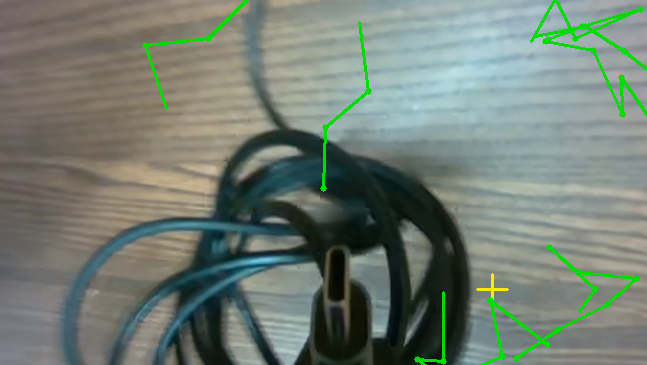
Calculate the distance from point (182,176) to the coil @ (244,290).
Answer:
7.8 cm
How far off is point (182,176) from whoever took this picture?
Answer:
29.1 cm
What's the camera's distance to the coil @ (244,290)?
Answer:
28.5 cm
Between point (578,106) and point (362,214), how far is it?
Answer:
12.9 cm
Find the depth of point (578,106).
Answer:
23.6 cm
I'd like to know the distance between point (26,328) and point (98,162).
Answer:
12.5 cm
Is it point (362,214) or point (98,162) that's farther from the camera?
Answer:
point (98,162)
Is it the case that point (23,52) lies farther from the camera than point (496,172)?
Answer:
yes
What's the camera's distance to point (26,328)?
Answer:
32.4 cm
